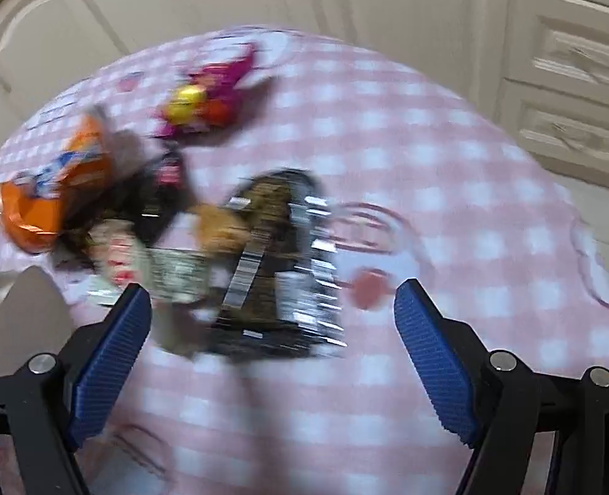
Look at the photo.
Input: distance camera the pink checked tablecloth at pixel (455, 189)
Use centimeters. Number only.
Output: 16.0
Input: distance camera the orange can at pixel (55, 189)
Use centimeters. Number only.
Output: 16.4
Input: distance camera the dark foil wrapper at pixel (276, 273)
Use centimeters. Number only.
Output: 16.0
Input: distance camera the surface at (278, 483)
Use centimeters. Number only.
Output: 13.0
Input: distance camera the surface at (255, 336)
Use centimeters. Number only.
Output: 15.1
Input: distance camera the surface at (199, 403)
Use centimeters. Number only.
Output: 15.1
